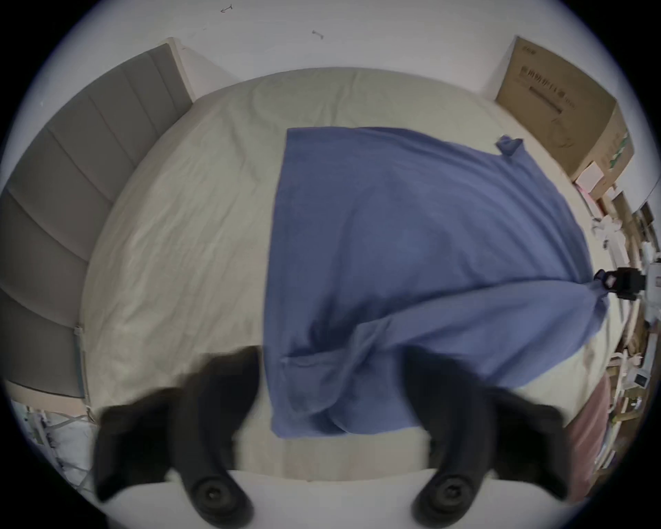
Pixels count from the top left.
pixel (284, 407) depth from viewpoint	13 cm.
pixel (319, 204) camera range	21 cm.
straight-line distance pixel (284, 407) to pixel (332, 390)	4 cm.
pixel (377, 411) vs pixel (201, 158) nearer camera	Pixel (377, 411).
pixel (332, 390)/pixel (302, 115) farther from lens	Pixel (302, 115).
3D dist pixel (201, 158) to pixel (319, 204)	26 cm.
